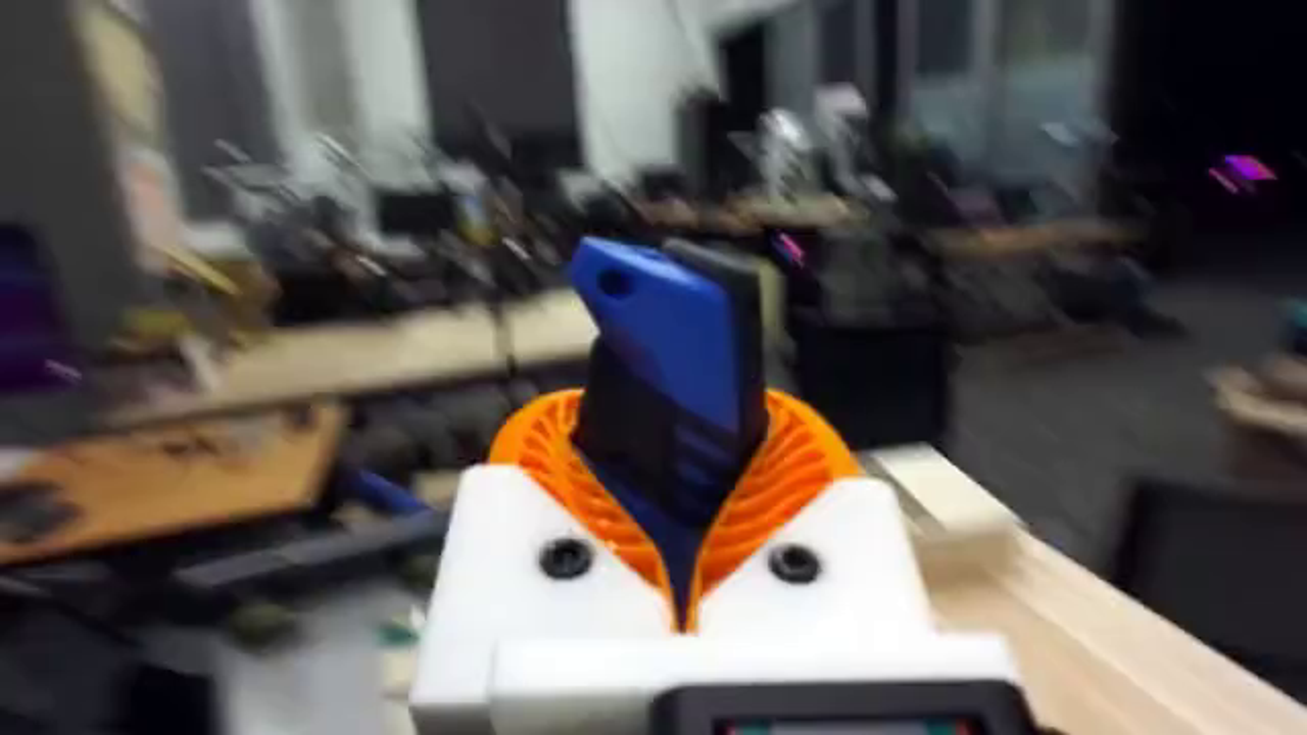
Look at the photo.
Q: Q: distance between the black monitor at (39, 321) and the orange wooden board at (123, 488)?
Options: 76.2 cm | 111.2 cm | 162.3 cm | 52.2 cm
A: 52.2 cm
